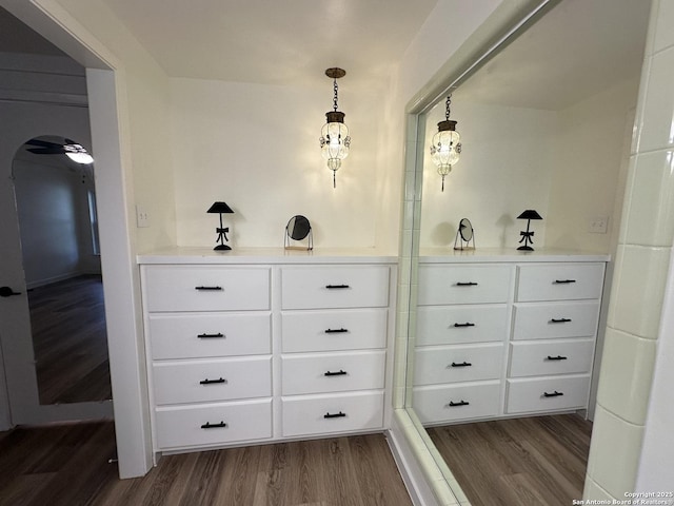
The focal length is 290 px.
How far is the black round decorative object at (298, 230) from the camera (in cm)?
214.1
